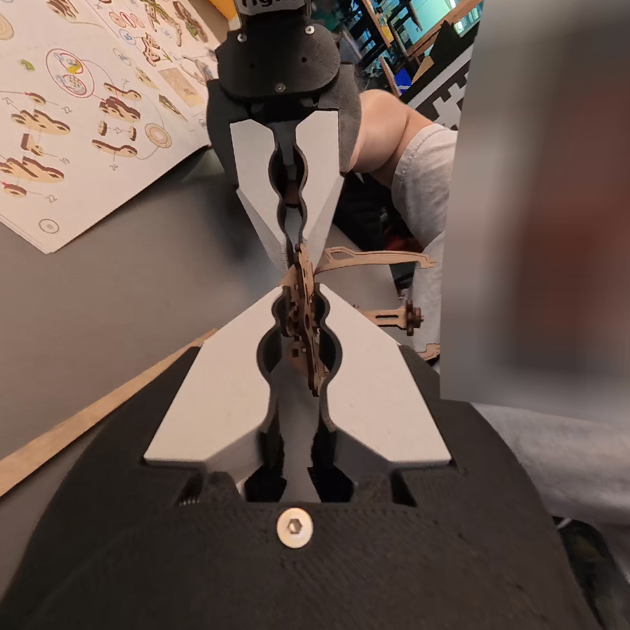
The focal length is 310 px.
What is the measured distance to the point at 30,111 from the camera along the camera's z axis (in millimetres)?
131

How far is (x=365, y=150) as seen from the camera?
0.36 meters

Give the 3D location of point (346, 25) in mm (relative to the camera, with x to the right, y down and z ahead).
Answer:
(413, -3878, 4128)

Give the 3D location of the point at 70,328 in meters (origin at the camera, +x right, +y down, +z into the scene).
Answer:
(-0.095, 0.005, 0.116)

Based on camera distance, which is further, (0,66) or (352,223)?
(352,223)

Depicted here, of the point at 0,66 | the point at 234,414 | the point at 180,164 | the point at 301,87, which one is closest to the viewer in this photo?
the point at 234,414

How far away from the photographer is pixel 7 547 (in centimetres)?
8.4

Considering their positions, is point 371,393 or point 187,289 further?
point 187,289

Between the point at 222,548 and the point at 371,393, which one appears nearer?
the point at 222,548

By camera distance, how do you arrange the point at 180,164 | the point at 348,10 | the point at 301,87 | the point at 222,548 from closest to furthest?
the point at 222,548 < the point at 301,87 < the point at 180,164 < the point at 348,10

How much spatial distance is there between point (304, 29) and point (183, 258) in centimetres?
15.3

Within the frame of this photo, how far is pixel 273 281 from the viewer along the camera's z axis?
22.8 cm

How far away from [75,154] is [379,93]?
0.35 m

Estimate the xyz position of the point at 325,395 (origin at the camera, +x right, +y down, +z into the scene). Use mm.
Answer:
(3, 21, 79)

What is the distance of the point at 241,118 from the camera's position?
0.583ft

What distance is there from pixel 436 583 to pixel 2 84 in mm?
219

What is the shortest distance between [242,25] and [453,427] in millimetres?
245

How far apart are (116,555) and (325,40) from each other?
0.792ft

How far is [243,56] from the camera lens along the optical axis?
0.584 feet

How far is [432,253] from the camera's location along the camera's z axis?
1.370 feet

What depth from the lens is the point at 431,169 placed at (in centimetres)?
39.4

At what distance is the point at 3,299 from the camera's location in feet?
0.34
